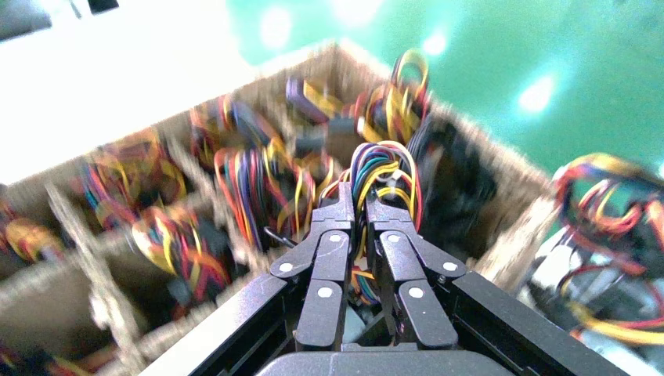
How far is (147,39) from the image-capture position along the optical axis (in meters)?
0.724

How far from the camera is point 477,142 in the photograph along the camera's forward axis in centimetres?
26.9

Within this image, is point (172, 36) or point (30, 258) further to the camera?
point (172, 36)

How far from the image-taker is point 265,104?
0.322 meters

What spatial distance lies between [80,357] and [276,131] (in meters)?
0.245

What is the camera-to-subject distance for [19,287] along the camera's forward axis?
213mm

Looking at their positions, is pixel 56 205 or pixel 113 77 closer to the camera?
pixel 56 205

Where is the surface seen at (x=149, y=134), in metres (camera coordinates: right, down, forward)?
(-0.148, -0.046, 0.271)

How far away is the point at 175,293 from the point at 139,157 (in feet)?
0.365

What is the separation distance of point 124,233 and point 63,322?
0.086m

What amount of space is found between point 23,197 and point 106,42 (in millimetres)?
632

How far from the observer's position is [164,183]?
29.5 cm

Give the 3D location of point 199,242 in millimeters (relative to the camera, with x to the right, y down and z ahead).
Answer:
(-87, 33, 220)

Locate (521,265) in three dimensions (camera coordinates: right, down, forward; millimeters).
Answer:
(133, 53, 241)

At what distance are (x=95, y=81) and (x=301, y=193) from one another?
0.620 meters

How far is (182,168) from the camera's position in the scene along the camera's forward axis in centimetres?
29.1

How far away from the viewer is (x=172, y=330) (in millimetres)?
202

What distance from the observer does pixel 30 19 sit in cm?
125.5

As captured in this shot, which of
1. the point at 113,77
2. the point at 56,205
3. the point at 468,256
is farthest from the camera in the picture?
the point at 113,77

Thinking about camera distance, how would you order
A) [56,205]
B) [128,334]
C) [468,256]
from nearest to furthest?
1. [128,334]
2. [56,205]
3. [468,256]

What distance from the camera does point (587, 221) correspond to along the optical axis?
10.26 inches

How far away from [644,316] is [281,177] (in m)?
0.271

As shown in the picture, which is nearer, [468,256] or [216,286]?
[216,286]
